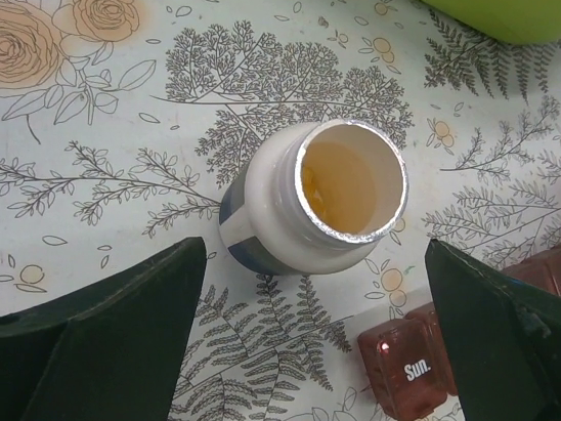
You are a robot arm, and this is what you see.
How far ahead of your fingertips is the bottle located at column 329, row 186, counting only the way the gripper faces? Report lengths in m. Leave out the unit. Answer: 0.005
How far laterally do the gripper fingers have to travel to be aligned with the bottle located at column 329, row 186? Report lengths in m. Leave out the unit. Positive means right. Answer: 0.004
